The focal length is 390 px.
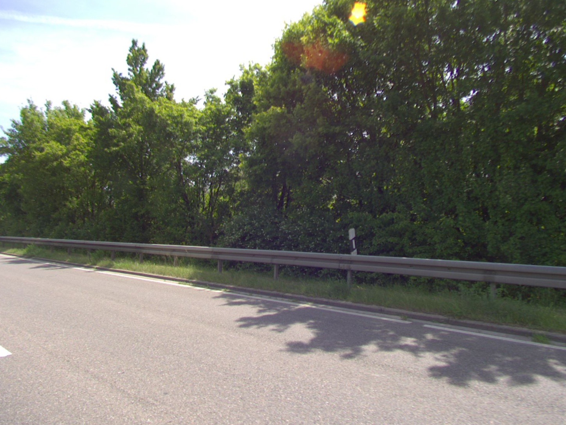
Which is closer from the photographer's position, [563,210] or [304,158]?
[563,210]

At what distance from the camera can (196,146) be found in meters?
15.7

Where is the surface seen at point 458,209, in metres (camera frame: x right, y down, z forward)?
(4.24, -0.06, 9.65)

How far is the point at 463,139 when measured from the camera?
905cm

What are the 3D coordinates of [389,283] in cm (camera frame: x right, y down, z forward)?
(262, 171, 973)

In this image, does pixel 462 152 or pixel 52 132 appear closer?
pixel 462 152

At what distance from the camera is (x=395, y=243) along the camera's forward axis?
9.54m

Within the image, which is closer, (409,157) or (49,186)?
(409,157)

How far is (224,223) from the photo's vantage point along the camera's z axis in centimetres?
1526

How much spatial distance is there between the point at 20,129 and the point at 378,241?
25569 millimetres

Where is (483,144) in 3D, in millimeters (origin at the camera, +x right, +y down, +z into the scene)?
(4414, -1455, 8853)

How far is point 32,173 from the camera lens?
83.6ft

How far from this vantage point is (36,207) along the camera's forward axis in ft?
84.1

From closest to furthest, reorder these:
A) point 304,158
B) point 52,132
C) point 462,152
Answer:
point 462,152 < point 304,158 < point 52,132

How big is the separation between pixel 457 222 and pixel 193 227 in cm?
1117

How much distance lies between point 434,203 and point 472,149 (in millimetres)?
1598

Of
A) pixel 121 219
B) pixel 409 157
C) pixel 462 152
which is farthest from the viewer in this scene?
pixel 121 219

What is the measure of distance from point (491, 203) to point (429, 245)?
172cm

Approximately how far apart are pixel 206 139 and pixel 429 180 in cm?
1046

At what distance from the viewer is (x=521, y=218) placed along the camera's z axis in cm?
851

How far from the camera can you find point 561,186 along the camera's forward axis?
854 cm

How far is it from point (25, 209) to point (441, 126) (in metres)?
31.3

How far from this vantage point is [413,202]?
381 inches
